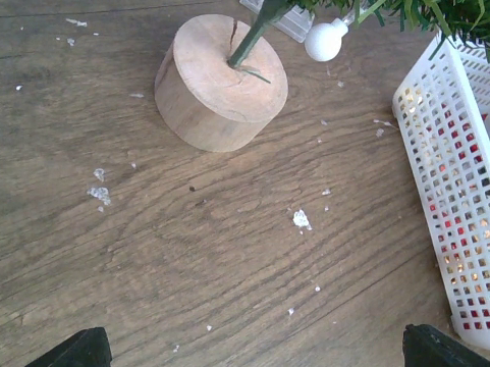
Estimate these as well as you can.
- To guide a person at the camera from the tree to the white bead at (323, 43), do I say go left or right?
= left
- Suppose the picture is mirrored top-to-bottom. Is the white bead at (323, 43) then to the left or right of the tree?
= left
